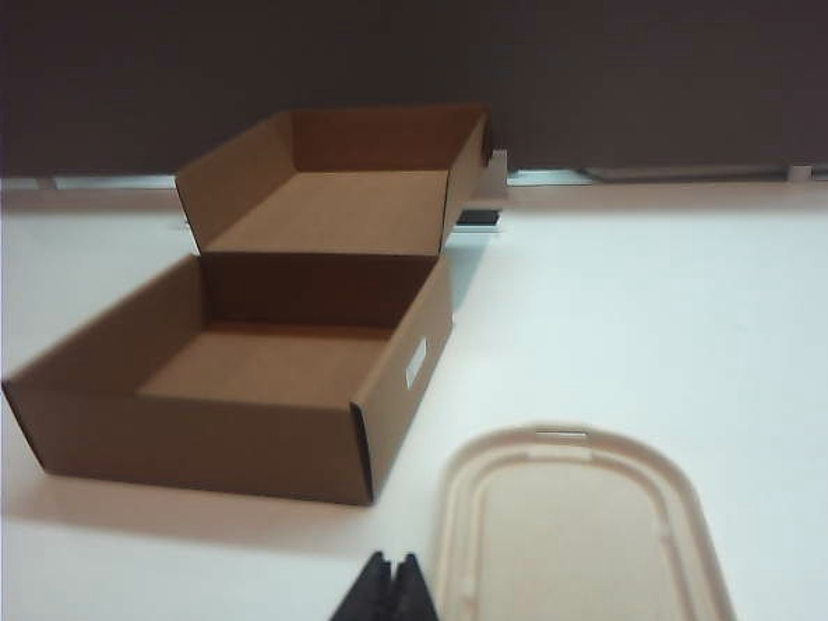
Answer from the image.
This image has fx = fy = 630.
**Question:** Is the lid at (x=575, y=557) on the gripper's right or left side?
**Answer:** Right

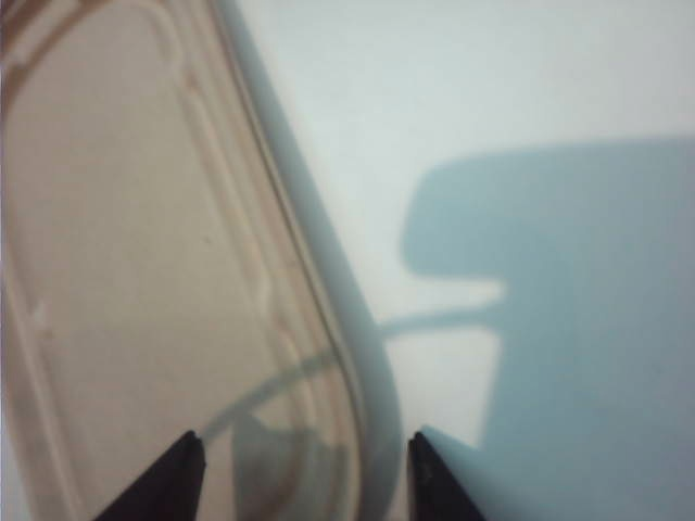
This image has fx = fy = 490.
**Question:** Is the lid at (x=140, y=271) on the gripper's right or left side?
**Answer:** Left

